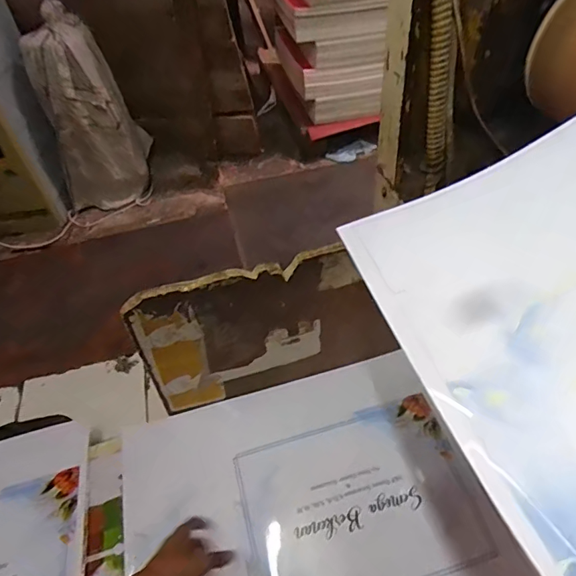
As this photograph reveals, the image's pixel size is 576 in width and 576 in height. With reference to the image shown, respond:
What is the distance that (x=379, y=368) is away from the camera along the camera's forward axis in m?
0.916

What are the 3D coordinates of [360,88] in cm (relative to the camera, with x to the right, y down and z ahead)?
(25.8, -70.9, 158.6)

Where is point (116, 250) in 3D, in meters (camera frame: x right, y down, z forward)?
(-0.554, -0.123, 1.454)

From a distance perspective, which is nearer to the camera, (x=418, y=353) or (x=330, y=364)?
(x=418, y=353)

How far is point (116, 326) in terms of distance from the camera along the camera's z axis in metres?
1.469

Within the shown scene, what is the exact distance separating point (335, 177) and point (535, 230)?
1.312m

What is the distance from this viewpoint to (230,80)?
1.512 meters

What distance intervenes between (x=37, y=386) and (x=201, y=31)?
1151 millimetres

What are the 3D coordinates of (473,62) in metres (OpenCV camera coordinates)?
(0.286, -0.347, 0.688)

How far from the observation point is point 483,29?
25.93 inches

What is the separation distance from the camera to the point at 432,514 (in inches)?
29.68

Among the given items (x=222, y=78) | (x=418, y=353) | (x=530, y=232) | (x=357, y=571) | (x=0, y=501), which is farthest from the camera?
(x=222, y=78)

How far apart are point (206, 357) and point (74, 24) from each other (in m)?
1.017

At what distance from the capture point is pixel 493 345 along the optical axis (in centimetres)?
35.3

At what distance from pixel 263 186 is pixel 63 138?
662 millimetres

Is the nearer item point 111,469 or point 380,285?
point 380,285

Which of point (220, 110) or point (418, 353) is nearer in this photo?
point (418, 353)

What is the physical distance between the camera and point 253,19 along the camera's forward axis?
225.0 centimetres

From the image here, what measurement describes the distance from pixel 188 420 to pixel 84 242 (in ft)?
2.871

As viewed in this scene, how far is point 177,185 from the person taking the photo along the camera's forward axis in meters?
1.733

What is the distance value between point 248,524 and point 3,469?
0.515 meters

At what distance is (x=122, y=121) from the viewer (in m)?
1.401

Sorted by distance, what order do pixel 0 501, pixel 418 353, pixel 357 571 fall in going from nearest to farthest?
pixel 418 353
pixel 357 571
pixel 0 501
